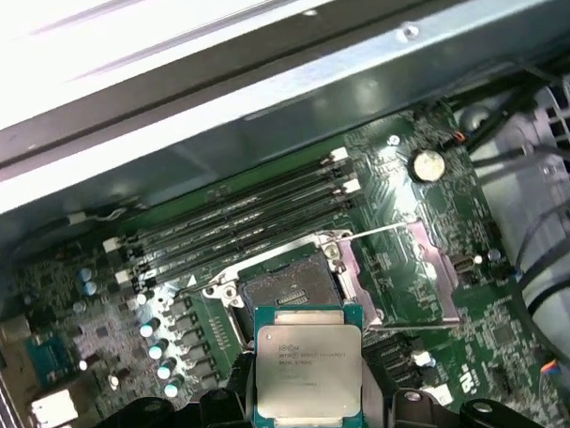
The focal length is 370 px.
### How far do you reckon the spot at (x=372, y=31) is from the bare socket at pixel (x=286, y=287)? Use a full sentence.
The direct distance between the spot at (x=372, y=31) and the bare socket at pixel (x=286, y=287) works out to 6.9 inches.

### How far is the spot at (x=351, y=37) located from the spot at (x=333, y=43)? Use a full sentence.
Between the spot at (x=351, y=37) and the spot at (x=333, y=43), the distance is 0.2 inches.

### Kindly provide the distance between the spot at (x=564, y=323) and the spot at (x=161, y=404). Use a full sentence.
Measured point to point, the spot at (x=564, y=323) and the spot at (x=161, y=404) are 11.0 inches apart.

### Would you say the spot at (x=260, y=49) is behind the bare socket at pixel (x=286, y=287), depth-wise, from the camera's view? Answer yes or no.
No.

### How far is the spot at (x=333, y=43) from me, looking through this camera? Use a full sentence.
The range from the camera to the spot at (x=333, y=43) is 3.6 inches.

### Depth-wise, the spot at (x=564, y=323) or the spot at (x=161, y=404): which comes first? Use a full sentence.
Of the two, the spot at (x=564, y=323) and the spot at (x=161, y=404), the one nearest the camera is the spot at (x=161, y=404).

